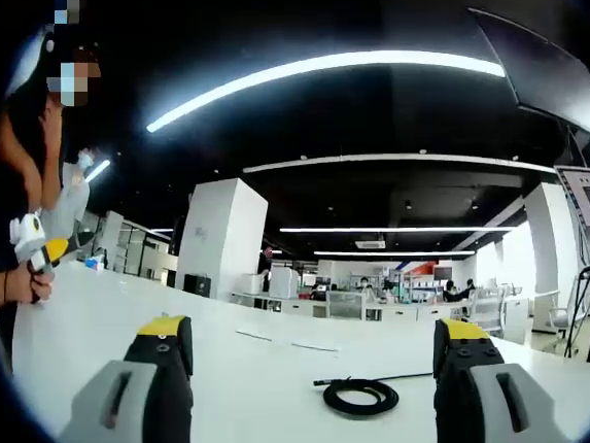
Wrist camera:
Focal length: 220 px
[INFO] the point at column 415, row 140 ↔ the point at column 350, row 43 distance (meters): 1.66
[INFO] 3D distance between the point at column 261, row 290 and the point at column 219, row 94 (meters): 2.45
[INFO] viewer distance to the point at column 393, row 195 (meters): 3.89
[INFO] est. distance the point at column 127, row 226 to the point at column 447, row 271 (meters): 9.68
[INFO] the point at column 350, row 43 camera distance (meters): 1.54
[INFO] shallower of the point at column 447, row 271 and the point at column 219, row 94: point at column 219, row 94
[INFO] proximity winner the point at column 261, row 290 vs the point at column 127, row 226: point at column 261, row 290
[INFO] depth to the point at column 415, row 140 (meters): 2.57
